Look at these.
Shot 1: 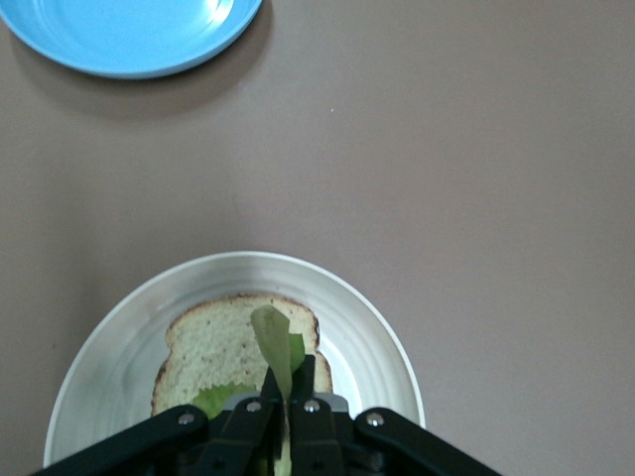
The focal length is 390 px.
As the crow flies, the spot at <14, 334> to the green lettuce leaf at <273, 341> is 18.3 cm.
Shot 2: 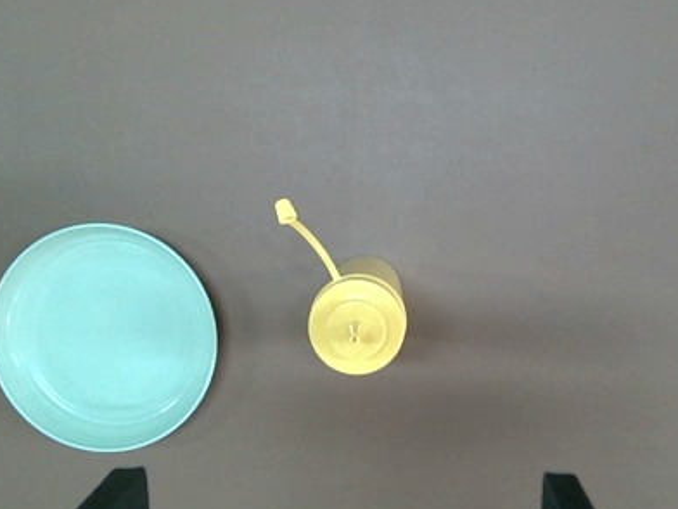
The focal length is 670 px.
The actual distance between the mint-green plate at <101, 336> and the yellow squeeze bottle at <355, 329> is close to 29.0 cm.
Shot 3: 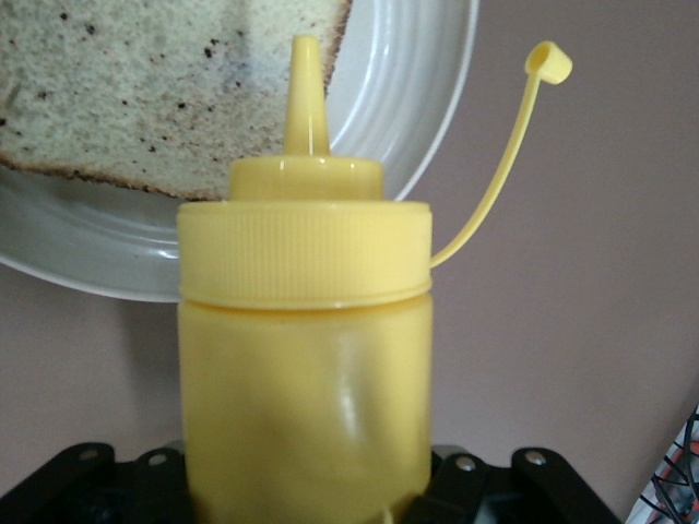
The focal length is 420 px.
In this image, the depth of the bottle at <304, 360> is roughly 7.6 cm.
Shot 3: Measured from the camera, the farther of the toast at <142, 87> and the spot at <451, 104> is the spot at <451, 104>.
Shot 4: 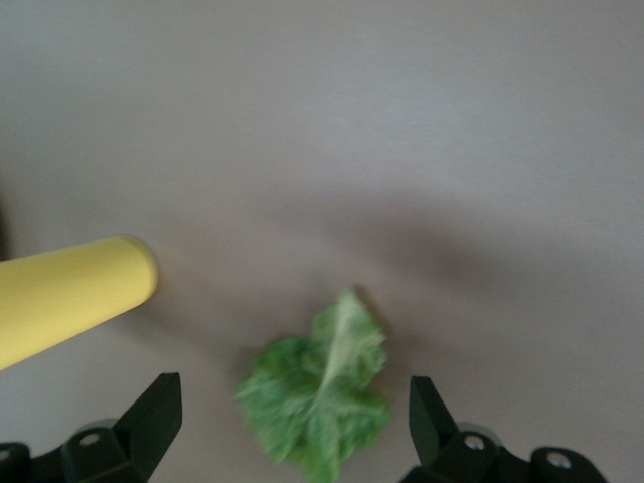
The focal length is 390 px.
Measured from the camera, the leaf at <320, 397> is 29.6 cm away.
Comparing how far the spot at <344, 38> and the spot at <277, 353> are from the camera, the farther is the spot at <277, 353>.
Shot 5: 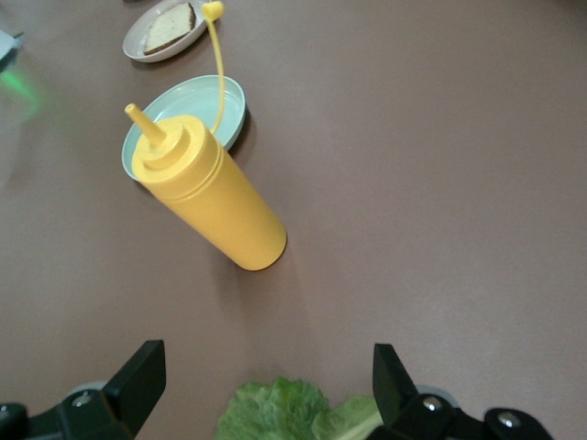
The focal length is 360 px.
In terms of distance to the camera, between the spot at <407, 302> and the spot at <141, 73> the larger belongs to the spot at <141, 73>.
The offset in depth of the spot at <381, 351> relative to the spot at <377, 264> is -19.3 cm.
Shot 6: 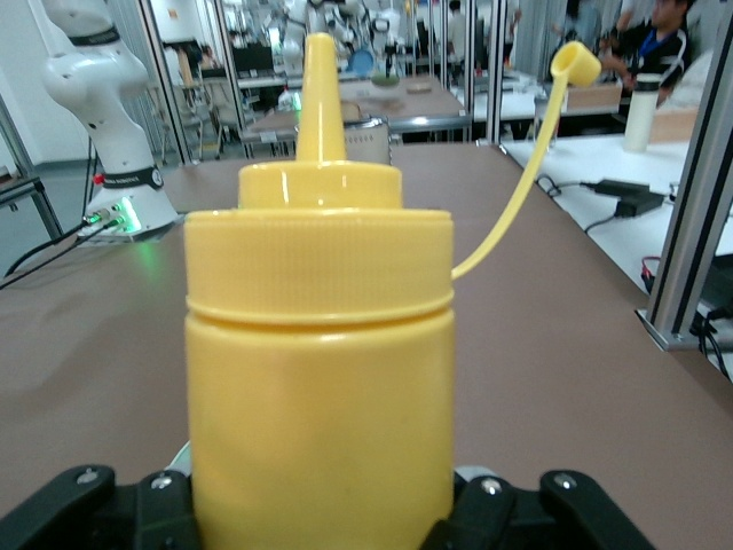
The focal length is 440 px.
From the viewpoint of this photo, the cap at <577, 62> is 12.9 cm away.
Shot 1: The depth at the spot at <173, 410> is 11.3 cm.
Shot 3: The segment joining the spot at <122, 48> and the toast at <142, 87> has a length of 1.2 cm.
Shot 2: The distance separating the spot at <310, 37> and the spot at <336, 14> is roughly 2.9 cm.
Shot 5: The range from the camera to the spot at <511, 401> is 24.7 cm.
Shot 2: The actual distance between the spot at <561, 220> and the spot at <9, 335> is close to 48.7 cm.
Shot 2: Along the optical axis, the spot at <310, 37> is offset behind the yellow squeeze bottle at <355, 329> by 15.6 cm.
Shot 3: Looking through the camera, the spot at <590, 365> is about 34.1 cm away.
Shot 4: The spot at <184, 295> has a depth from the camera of 33.0 cm.
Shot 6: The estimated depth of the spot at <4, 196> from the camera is 161.8 cm.
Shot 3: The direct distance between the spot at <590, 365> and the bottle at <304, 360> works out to 34.0 cm.
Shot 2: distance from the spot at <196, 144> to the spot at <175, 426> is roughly 24.3 cm
